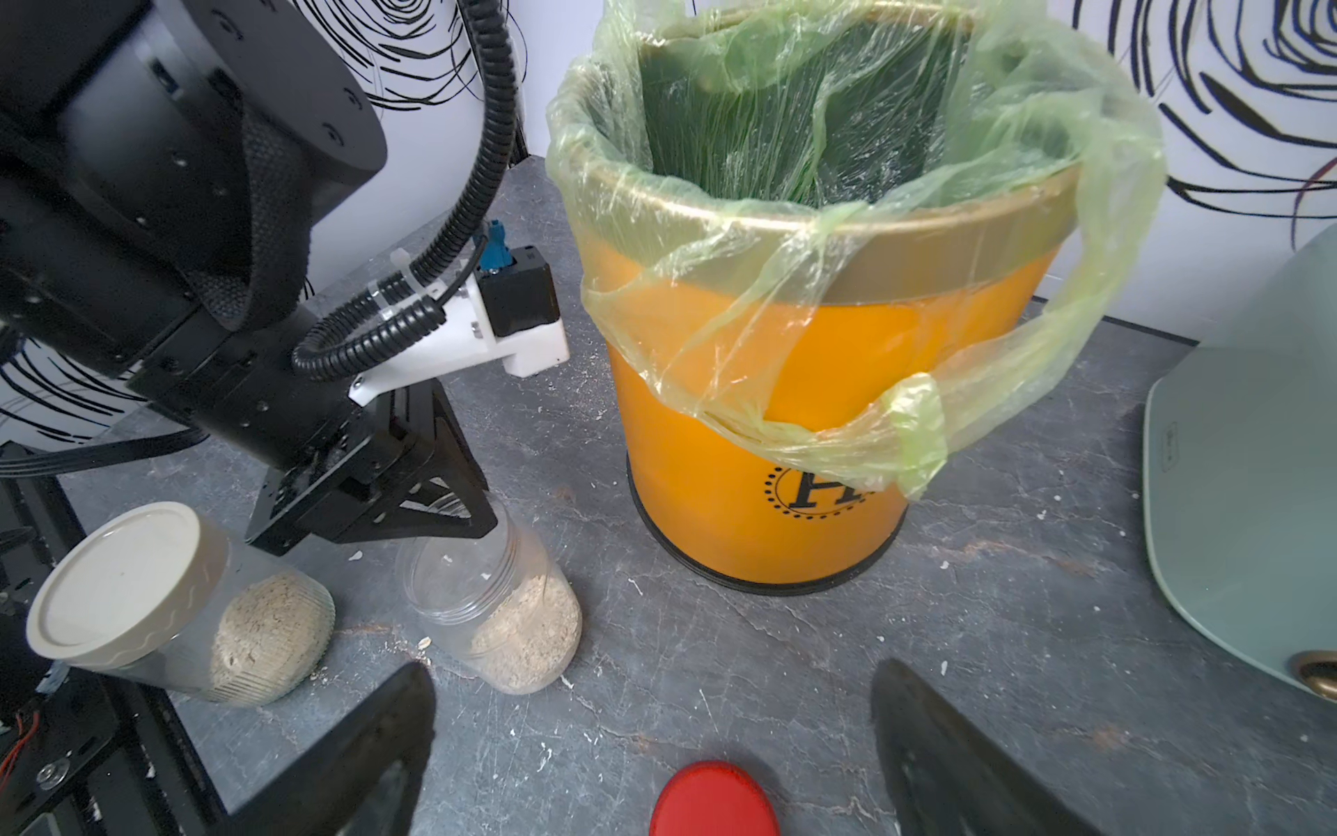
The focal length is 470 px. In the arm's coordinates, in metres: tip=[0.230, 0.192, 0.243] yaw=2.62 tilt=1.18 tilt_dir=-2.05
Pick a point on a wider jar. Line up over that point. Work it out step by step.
Wider jar: at (164, 605)
Spot straight below the gripper: (695, 785)
Gap right in the picture: about -0.263 m
Gap up in the picture: about 0.061 m
Picture right, in the arm's axes = (cos(yaw), sin(yaw)) = (cos(2.62), sin(2.62)) = (-0.867, 0.498)
Picture up, in the arm's axes = (-sin(yaw), cos(yaw)) = (-0.498, -0.867)
Move = gap right * picture right + gap up * picture up = -0.263 * (-0.867, 0.498) + 0.061 * (-0.498, -0.867) = (0.198, -0.184) m
Target = tip + move = (0.230, 0.192) + (0.198, -0.184) = (0.428, 0.008) m
Length of the move = sqrt(0.198^2 + (-0.184)^2) = 0.270 m
Lined up already (within 0.02 m)? 0.270 >= 0.02, so no
